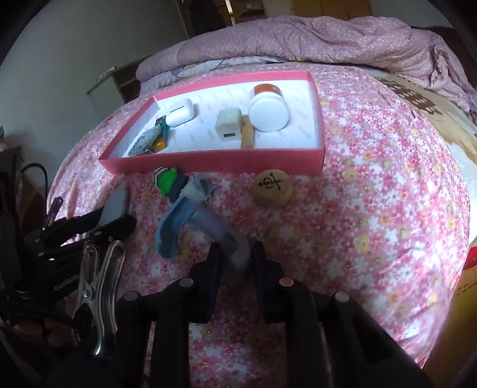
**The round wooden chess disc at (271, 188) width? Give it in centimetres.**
3.1 centimetres

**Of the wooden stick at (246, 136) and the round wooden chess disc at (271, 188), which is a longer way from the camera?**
The wooden stick

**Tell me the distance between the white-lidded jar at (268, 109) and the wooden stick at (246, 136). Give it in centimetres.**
3.5 centimetres

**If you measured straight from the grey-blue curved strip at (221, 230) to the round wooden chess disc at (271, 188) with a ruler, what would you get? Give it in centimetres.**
4.9 centimetres

